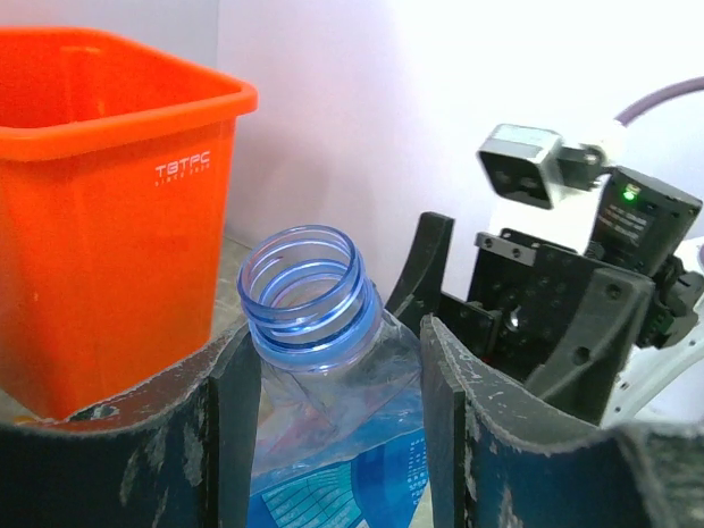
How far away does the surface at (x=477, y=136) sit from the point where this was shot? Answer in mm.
734
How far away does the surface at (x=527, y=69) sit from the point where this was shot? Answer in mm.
665
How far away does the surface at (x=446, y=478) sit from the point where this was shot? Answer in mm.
92
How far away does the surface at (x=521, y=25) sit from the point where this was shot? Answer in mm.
646
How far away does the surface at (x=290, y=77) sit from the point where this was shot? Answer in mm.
840
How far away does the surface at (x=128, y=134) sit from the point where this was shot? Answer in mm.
415
